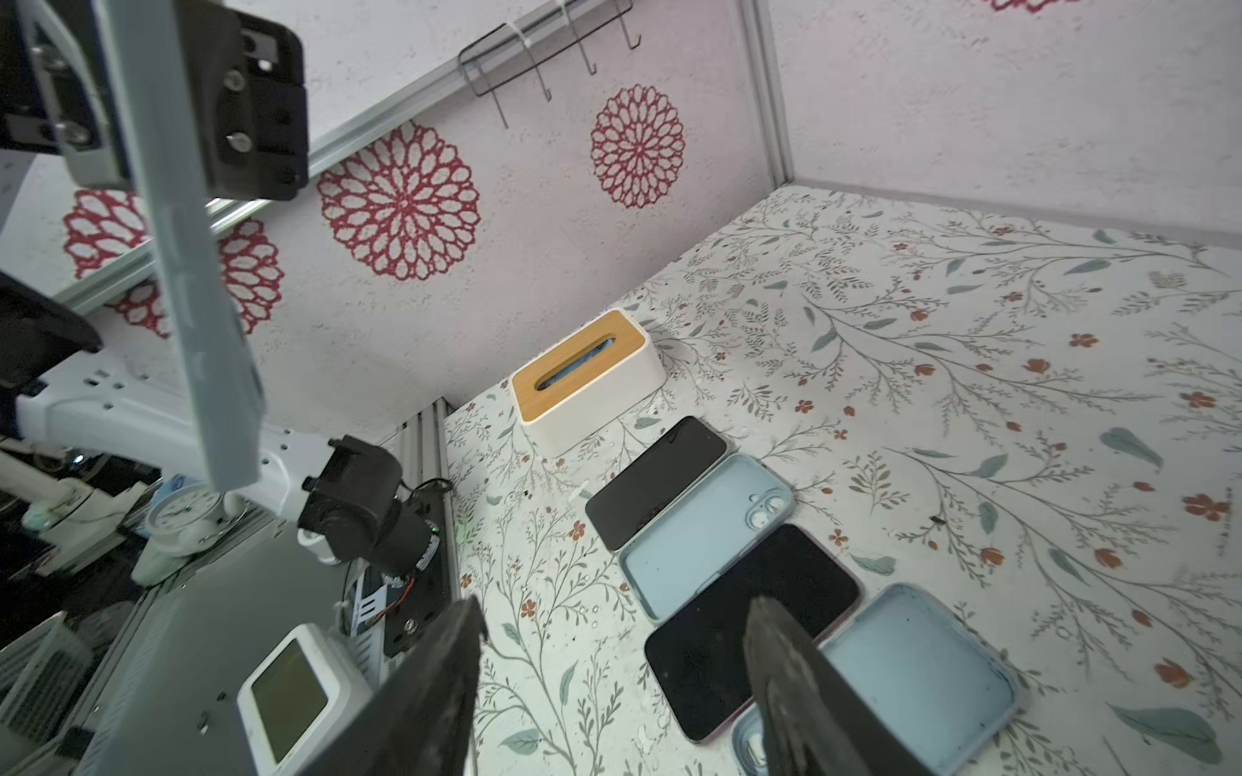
**Question:** Is the pale blue-grey phone case located at (726,513) too wide to fit in the gripper, which opens to 17 cm?
**Answer:** nope

**Question:** The pale blue-grey phone case located at (726,513): which way does the light blue phone case located at (933,683) have to move to get there, right or left?
**Answer:** left

**Question:** With respect to the image's vertical axis, is the pale blue-grey phone case located at (726,513) displaced down or up from the light blue phone case located at (933,683)?
**Answer:** up

**Question:** quick depth q: does the light blue phone case located at (933,683) need to go farther from the cam or closer to the cam to get to the pale blue-grey phone case located at (726,513)?
**Answer:** farther

